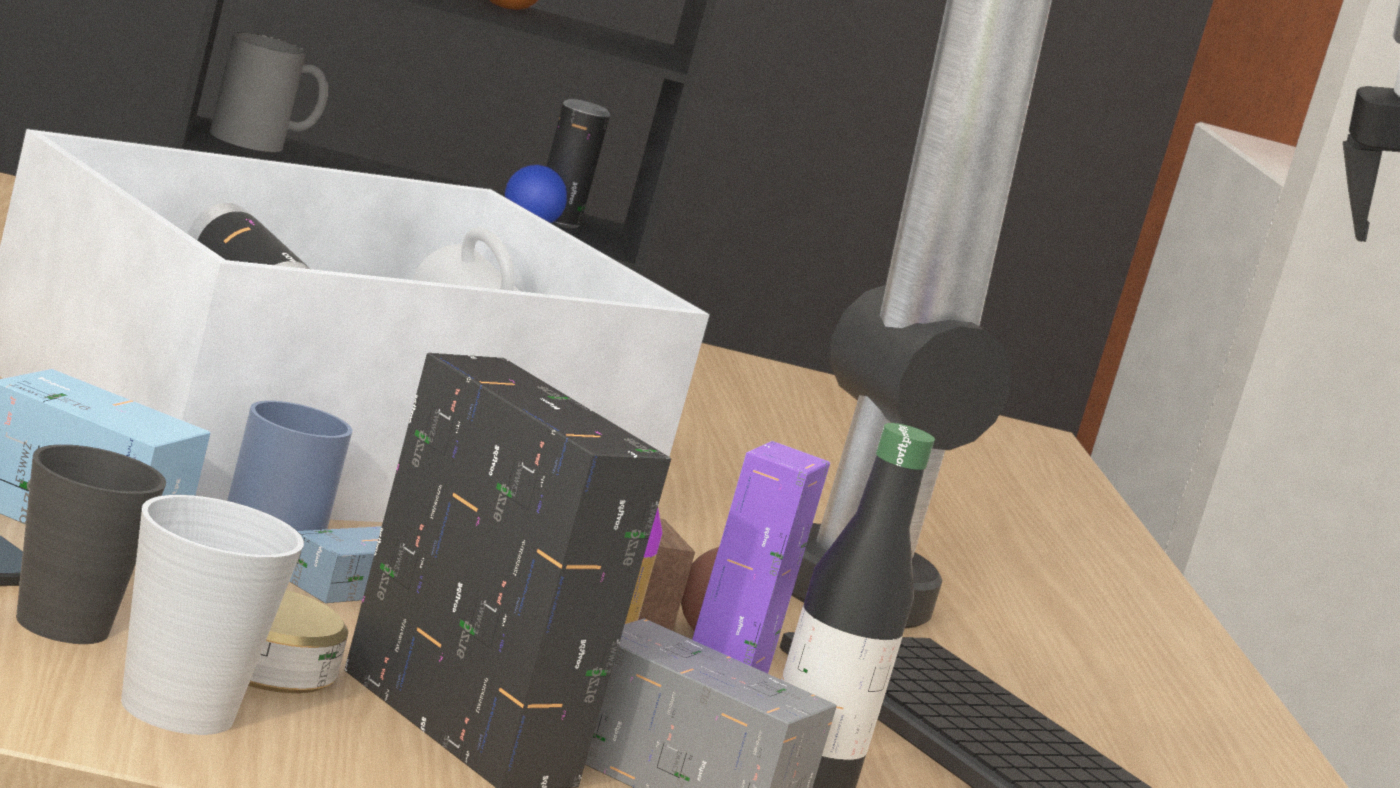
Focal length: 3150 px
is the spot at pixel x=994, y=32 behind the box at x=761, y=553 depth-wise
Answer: yep
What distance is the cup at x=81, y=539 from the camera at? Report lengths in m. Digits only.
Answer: 1.75
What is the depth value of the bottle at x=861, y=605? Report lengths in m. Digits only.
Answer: 1.79
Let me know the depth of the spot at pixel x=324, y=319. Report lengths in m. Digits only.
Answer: 2.06
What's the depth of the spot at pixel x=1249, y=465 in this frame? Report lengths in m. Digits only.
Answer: 3.38
